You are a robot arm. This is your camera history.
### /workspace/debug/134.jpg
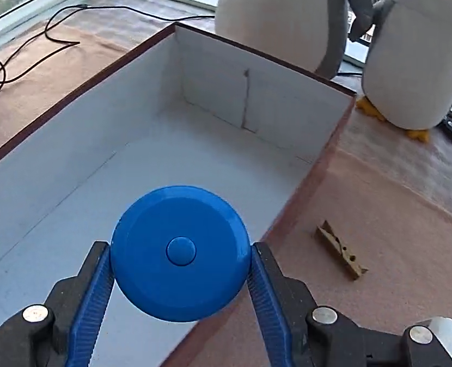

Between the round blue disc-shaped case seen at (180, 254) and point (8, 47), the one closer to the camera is the round blue disc-shaped case seen at (180, 254).
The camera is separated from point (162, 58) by thirty-one centimetres.
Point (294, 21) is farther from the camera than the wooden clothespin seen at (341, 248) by seven centimetres.
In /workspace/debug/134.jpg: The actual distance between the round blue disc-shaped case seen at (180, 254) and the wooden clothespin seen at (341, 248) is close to twenty centimetres.
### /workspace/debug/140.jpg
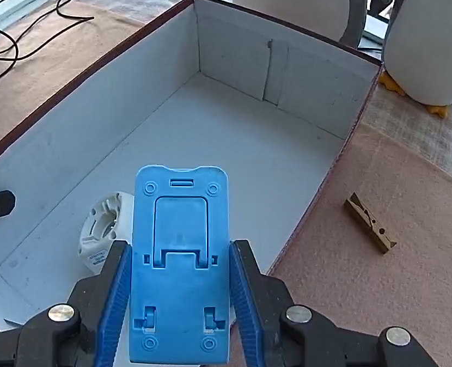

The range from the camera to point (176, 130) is thirty-two centimetres.
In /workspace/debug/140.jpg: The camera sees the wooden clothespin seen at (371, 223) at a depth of twenty-seven centimetres.
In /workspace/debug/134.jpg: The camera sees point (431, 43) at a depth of twenty-eight centimetres.
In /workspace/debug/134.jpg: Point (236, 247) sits eleven centimetres from the camera.
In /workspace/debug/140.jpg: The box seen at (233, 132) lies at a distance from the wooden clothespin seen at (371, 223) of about fifteen centimetres.
